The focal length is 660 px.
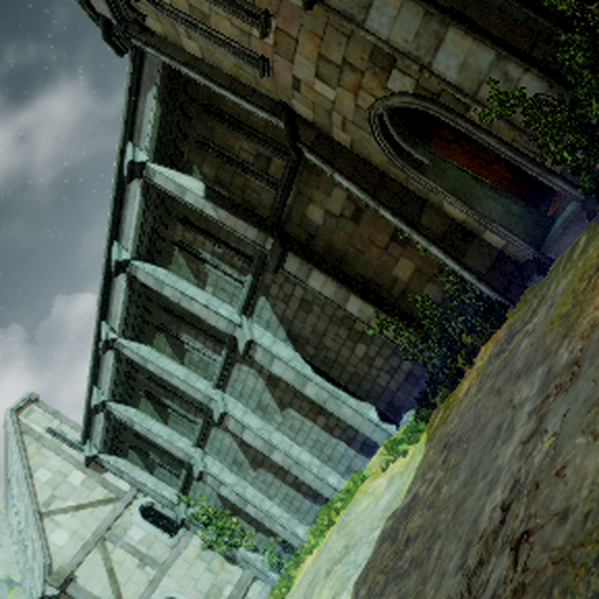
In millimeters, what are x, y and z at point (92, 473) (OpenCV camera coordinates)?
(-8137, 6899, 28033)

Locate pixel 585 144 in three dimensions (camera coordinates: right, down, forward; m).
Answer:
(3.67, -2.00, 8.06)

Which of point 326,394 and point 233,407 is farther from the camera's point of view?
point 233,407

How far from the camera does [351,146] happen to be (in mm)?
12712

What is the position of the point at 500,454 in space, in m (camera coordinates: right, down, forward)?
(2.23, 1.70, 7.17)

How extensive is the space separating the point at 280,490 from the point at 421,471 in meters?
12.6

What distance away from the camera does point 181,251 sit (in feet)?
63.7

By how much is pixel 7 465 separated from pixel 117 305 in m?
13.3

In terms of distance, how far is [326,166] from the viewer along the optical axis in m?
12.8

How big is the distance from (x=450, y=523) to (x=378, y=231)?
29.2 feet

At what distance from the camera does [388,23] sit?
926 cm

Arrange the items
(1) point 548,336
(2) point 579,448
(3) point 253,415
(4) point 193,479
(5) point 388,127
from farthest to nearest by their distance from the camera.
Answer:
(4) point 193,479
(3) point 253,415
(5) point 388,127
(1) point 548,336
(2) point 579,448

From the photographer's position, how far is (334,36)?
1053 centimetres

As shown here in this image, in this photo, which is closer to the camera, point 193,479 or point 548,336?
point 548,336

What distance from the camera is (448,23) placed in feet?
28.8

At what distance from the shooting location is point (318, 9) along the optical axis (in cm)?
1039

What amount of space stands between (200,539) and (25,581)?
988cm

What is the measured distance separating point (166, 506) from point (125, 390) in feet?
19.5

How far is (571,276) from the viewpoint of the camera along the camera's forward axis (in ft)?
30.2

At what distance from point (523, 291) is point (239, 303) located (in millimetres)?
9215

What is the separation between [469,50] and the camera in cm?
878

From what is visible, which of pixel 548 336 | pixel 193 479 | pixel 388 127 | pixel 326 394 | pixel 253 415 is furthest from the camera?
pixel 193 479

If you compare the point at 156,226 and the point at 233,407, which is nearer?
the point at 156,226
